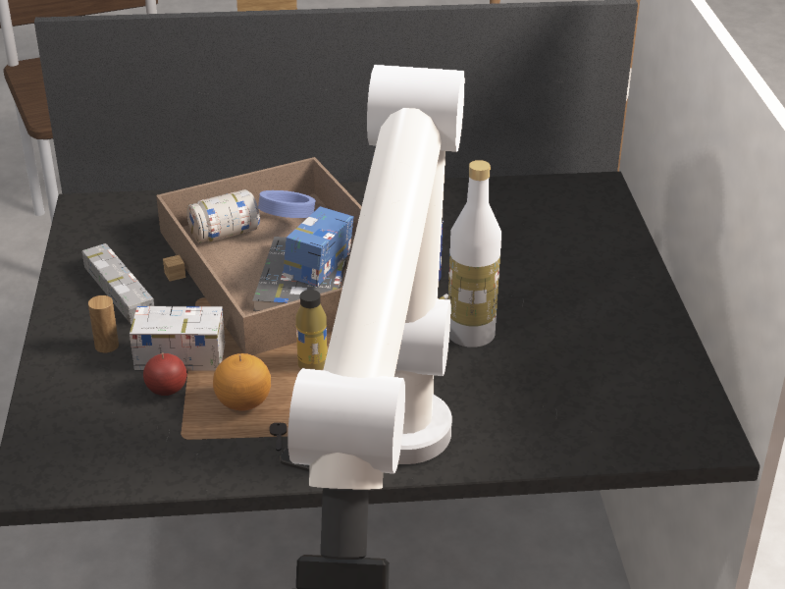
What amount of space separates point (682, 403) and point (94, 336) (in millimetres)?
890

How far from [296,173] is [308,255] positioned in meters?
0.321

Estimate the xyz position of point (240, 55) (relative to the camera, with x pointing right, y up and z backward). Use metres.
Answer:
(-0.275, 0.434, -2.344)

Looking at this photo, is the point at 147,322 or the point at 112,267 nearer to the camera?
the point at 147,322

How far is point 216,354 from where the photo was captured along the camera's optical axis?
1.934m

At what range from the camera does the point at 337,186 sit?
2.263m

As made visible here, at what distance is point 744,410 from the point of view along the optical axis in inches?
72.55

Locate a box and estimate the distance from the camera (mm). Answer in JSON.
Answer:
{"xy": [179, 336], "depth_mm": 1914}

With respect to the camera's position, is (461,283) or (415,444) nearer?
(415,444)

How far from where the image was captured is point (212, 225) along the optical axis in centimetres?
219.5

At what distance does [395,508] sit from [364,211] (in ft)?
4.335

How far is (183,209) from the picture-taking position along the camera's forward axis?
226.0cm

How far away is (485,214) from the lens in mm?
1891

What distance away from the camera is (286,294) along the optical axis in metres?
2.074

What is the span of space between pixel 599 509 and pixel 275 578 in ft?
2.272

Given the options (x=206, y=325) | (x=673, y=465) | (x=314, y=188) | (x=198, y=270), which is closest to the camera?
(x=673, y=465)

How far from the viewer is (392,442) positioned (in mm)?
1332

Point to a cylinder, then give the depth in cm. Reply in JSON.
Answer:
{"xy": [103, 324], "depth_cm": 195.6}

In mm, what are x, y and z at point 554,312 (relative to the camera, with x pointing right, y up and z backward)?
(262, -29, -2081)
